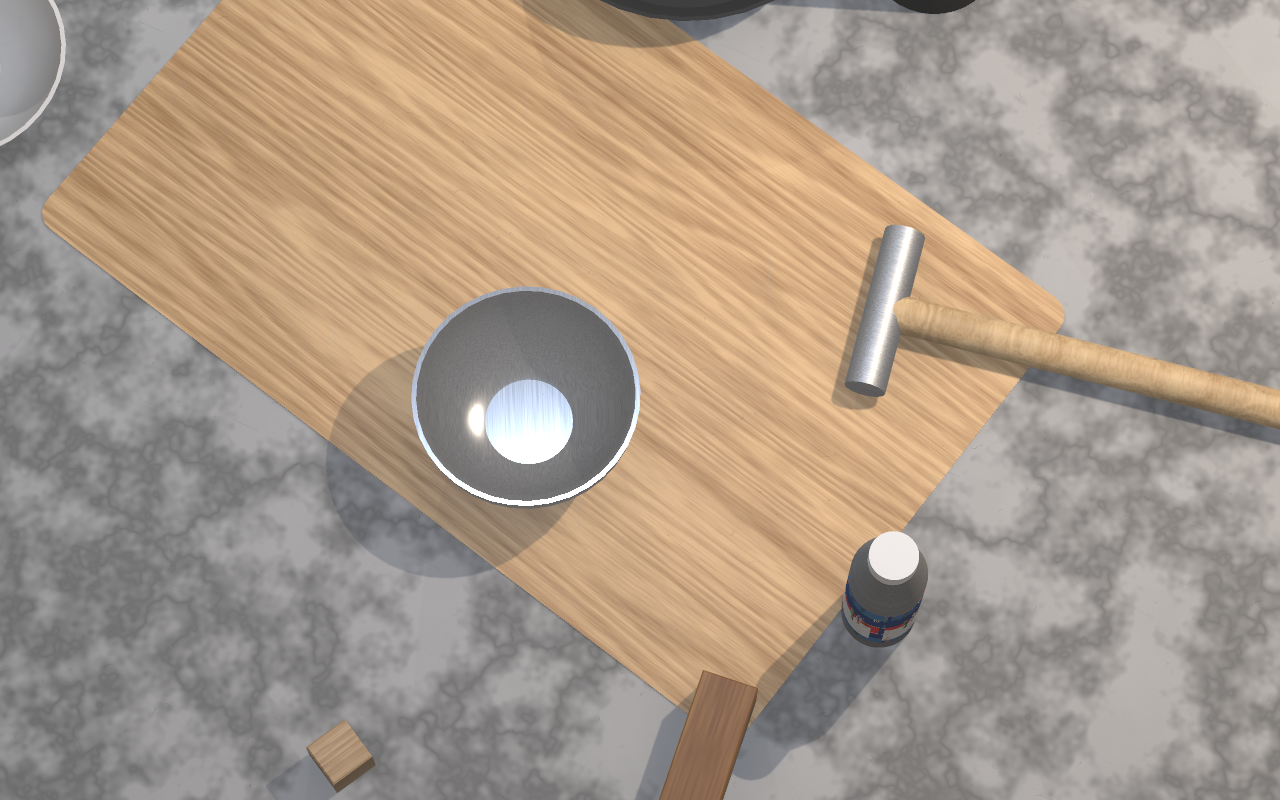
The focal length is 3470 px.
For the bowl at (x=526, y=397), the width is 0.14 m.
Seen from the camera, the cube at (x=341, y=756) lies at a depth of 2.15 m.
The distance between the lens and the hammer at (x=1025, y=345) is 2.23 m.
The z-distance from the camera to the bottle at (x=884, y=590) is 2.09 m.
Along the camera's viewing axis, the bowl at (x=526, y=397) is 2.24 m out.
